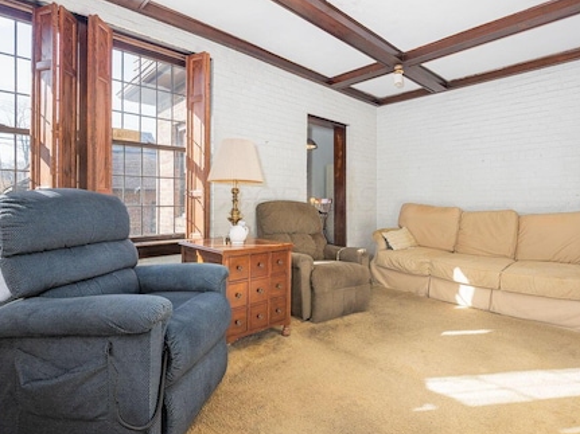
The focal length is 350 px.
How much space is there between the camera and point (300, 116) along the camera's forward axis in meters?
4.06

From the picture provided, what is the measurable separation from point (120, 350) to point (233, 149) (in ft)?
5.58

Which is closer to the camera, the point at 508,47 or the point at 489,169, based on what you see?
the point at 508,47

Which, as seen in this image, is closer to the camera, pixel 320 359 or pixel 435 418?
pixel 435 418

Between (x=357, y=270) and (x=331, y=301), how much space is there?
1.28ft

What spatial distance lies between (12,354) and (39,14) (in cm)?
215

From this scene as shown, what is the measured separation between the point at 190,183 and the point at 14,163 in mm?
1243

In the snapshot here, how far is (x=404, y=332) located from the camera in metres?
2.80

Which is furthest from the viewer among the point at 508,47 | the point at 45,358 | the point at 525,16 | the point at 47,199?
the point at 508,47

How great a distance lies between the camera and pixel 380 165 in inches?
204

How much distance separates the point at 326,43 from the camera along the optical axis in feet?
10.8

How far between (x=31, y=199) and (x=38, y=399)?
846 millimetres

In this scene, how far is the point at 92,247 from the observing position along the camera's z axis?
1855 mm

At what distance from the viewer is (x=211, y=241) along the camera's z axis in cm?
283

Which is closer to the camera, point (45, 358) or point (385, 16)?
point (45, 358)

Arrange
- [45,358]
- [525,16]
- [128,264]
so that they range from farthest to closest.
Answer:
1. [525,16]
2. [128,264]
3. [45,358]

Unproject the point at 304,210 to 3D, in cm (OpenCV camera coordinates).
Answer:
(16, -8, 378)

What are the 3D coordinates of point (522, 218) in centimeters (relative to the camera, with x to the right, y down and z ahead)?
(249, 0, 372)

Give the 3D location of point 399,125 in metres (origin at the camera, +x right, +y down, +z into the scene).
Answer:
(1.57, -1.33, 4.96)

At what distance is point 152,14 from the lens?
2.68 meters

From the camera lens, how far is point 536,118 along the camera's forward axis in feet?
12.5

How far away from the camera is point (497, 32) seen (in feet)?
9.56

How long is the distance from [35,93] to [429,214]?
4.10 meters
